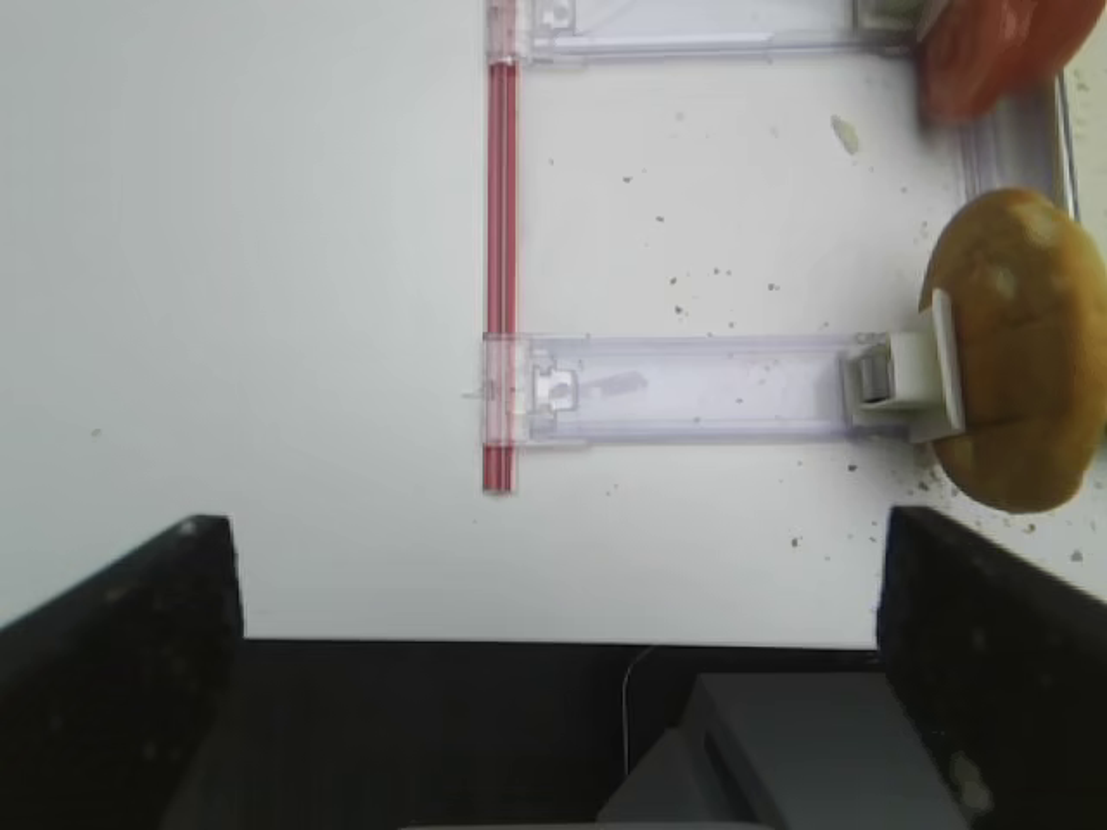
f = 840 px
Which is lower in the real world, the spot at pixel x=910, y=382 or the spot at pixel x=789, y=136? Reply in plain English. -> It's the spot at pixel x=789, y=136.
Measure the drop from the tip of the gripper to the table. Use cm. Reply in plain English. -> The tips are 16.4 cm up.
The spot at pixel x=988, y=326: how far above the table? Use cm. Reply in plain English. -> Its height is 6.1 cm.
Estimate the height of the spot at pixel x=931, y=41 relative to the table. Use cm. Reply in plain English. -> It's 2.1 cm up.
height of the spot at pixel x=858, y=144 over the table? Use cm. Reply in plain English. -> Its height is 0.0 cm.
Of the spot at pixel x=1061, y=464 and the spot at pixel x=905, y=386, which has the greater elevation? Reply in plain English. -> It's the spot at pixel x=1061, y=464.
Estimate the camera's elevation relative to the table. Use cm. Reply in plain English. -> The camera is at 28.8 cm.
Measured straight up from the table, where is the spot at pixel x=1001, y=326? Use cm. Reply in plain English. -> It's 6.7 cm up.
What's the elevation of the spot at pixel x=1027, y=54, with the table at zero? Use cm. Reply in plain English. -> Its height is 4.9 cm.
